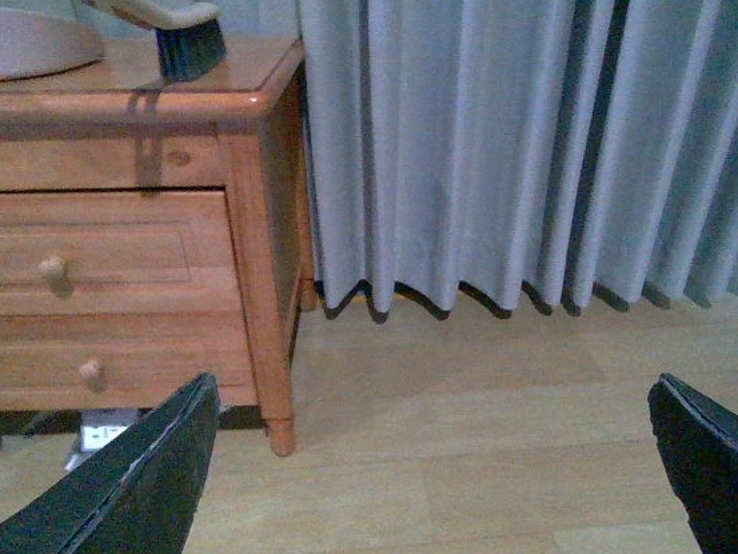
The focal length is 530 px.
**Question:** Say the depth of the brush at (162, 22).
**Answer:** 0.513 m

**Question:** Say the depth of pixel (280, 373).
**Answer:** 0.661 m

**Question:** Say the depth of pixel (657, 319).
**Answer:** 1.035 m

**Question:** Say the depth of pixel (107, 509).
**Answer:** 0.069 m

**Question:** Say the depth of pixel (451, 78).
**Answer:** 0.784 m

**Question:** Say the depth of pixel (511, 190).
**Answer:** 0.872 m

